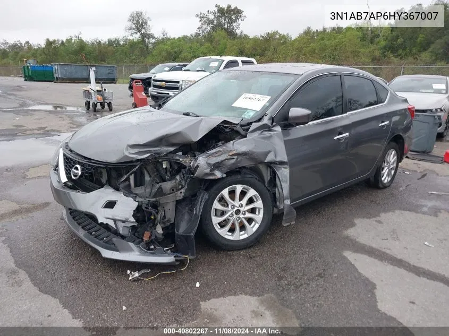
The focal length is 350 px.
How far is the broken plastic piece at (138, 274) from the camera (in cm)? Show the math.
Edges: (126, 272), (150, 271)
Physical span ≈ 20.0 cm
Span in the image = sqrt((150 - 126)^2 + (272 - 271)^2) = 24 px
Distance from the camera = focal length * physical span / span in the image = 350 * 20.0 / 24 = 291.7 cm
